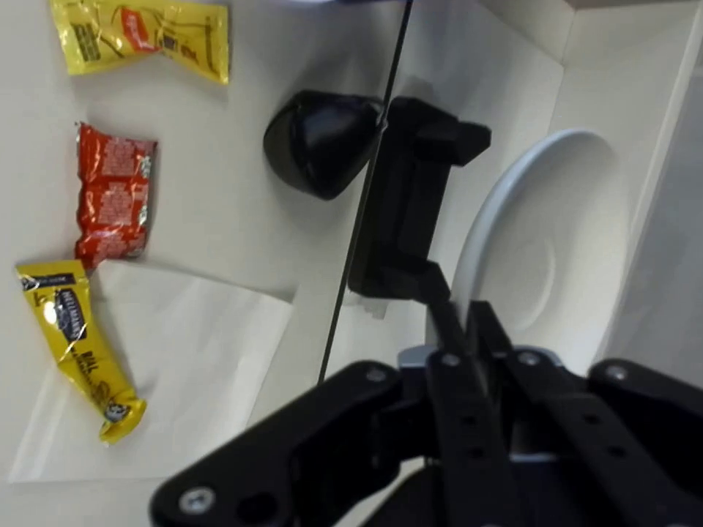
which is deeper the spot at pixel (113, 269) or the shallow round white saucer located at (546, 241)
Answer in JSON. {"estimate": "spot at pixel (113, 269)"}
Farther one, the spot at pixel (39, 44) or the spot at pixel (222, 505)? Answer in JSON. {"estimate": "spot at pixel (39, 44)"}
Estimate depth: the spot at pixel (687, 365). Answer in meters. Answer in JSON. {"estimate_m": 0.476}
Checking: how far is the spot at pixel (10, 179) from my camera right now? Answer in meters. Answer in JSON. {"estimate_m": 0.229}
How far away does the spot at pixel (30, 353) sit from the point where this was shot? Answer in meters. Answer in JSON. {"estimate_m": 0.252}
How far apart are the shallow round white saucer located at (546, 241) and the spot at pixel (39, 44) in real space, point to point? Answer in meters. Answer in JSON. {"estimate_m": 0.223}
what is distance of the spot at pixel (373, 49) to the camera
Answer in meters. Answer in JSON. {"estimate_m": 0.333}
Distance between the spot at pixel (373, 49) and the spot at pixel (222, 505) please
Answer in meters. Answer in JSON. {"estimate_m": 0.303}
